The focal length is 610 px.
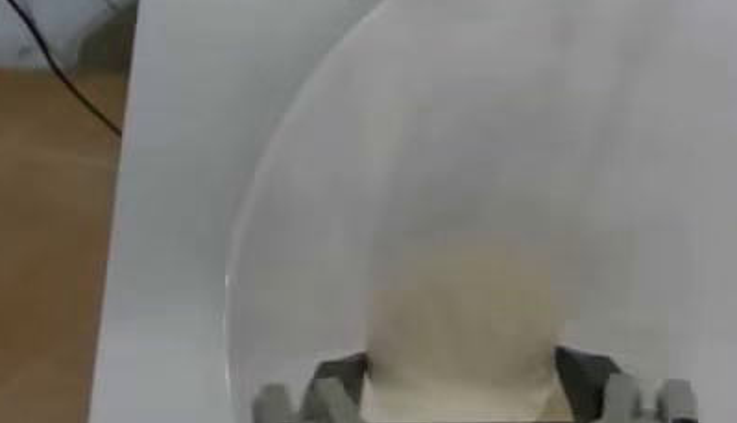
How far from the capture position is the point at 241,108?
241 mm

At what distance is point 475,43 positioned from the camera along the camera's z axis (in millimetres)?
228

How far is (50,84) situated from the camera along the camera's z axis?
96.3 cm

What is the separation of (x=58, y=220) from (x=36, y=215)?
32 millimetres

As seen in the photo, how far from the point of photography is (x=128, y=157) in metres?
0.241

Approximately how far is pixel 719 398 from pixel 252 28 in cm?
25.1

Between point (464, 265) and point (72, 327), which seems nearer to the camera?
point (464, 265)

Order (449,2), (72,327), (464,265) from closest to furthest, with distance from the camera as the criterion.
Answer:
(449,2), (464,265), (72,327)

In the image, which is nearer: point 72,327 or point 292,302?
point 292,302

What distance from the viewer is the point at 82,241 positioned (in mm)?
986

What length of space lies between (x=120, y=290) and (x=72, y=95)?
829 millimetres

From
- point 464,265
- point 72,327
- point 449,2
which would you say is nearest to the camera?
point 449,2

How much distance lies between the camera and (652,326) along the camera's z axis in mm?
248

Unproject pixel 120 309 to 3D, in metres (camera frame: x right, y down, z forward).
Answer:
(-0.094, 0.038, 0.244)

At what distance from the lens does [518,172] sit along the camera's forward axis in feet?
0.787

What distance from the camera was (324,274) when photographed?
23.3cm

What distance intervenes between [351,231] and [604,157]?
107 mm

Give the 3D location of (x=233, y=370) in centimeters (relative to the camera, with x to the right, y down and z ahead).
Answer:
(-4.8, 5.7, 22.3)

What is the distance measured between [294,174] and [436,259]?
0.063 m

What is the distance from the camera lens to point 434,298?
248mm

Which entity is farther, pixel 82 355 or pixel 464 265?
pixel 82 355

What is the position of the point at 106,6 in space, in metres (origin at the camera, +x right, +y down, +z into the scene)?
(-0.303, -0.239, 0.752)

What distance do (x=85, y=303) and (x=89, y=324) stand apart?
0.032 m
